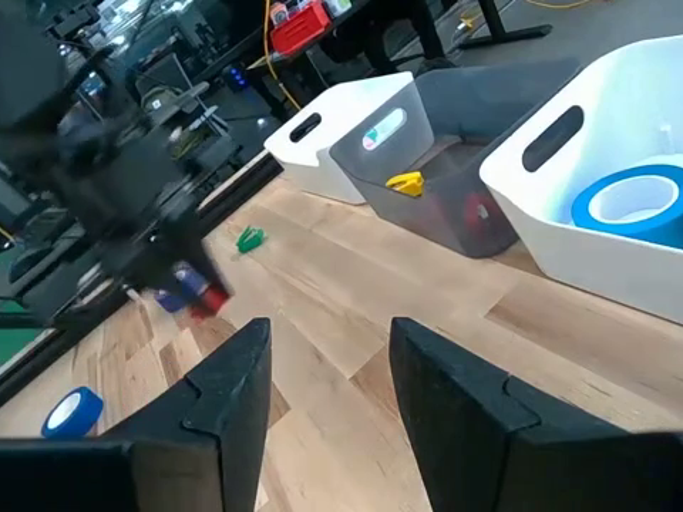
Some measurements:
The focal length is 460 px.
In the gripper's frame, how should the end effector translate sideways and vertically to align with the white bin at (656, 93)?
0.21 m right; 0.05 m up
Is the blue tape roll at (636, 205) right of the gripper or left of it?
Right
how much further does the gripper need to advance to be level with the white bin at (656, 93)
0.20 m
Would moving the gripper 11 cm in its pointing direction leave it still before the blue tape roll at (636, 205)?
Yes
